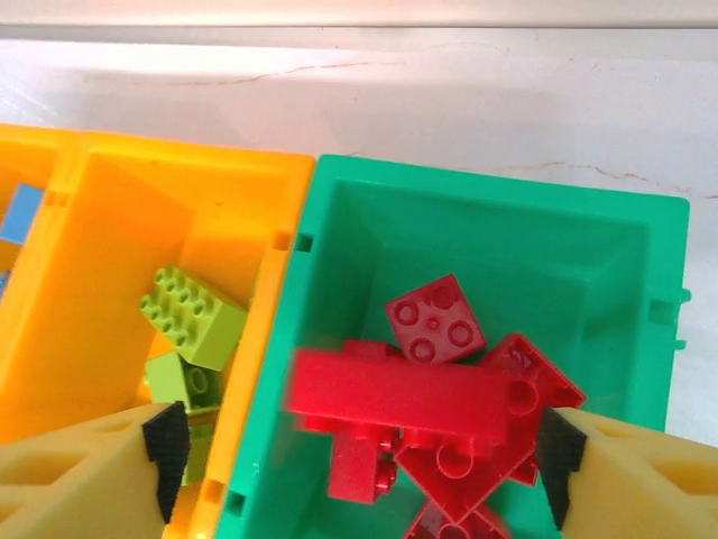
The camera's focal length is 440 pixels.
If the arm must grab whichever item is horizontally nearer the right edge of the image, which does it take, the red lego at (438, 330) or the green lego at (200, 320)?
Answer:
the red lego
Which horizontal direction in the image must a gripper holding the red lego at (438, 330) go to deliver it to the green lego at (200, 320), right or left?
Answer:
left
